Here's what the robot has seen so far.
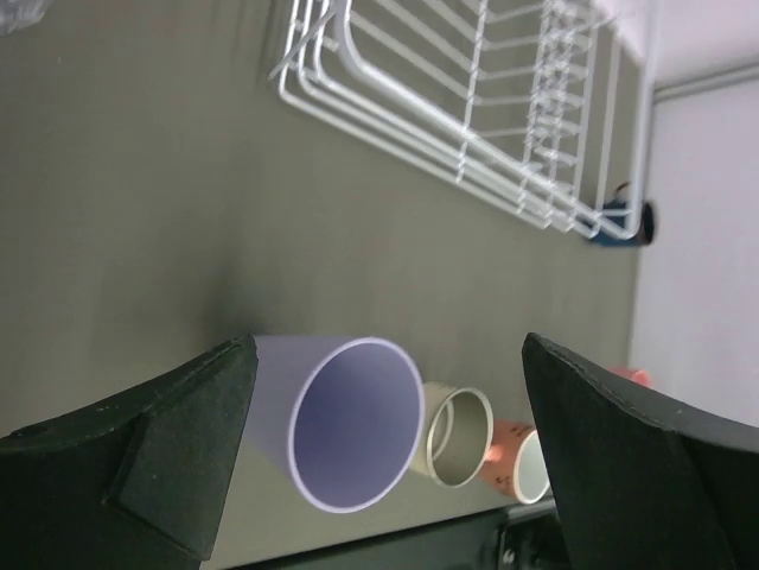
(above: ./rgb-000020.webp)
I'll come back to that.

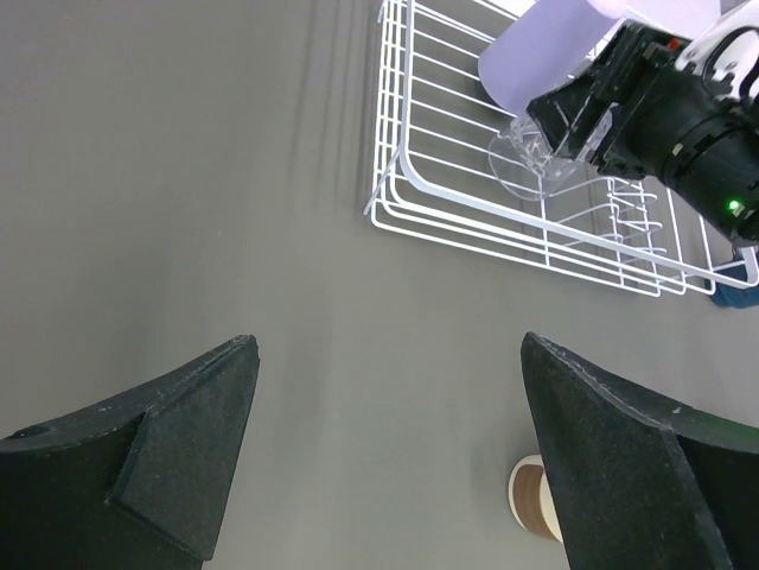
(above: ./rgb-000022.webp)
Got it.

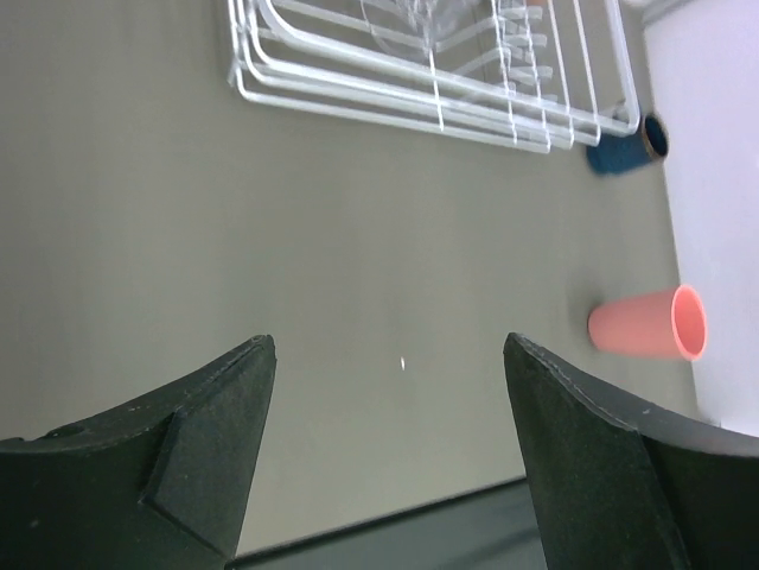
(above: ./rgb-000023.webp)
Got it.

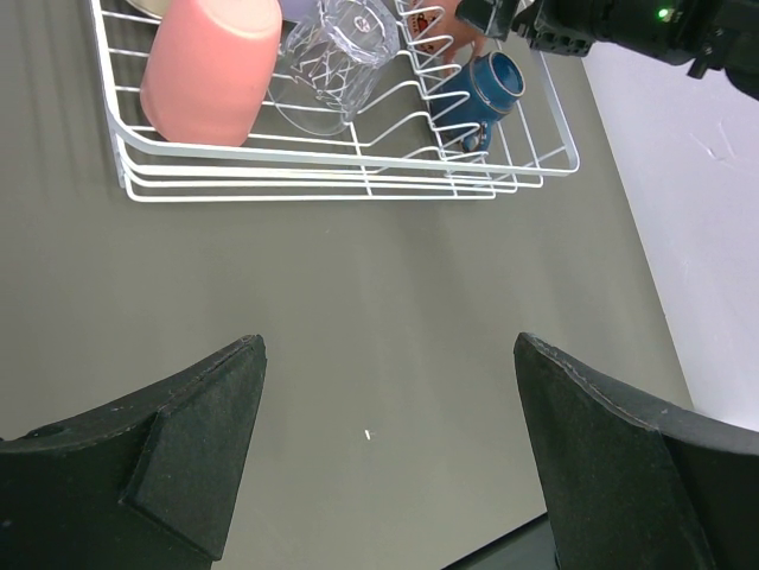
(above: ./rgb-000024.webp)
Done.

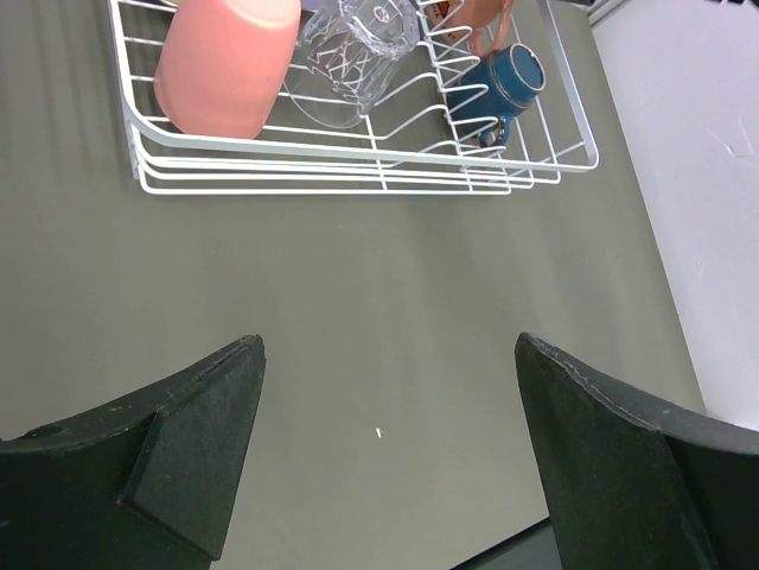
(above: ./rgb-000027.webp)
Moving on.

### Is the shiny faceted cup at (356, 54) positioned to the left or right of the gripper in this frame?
left

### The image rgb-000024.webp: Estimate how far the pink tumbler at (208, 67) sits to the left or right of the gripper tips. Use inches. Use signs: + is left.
+4.0

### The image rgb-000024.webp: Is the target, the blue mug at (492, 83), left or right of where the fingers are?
right

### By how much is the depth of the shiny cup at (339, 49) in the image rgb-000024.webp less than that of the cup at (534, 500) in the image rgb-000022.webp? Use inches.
1.9

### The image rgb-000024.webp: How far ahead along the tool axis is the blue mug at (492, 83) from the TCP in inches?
13.4

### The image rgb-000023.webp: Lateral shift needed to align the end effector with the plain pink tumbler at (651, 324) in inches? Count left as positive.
-11.1

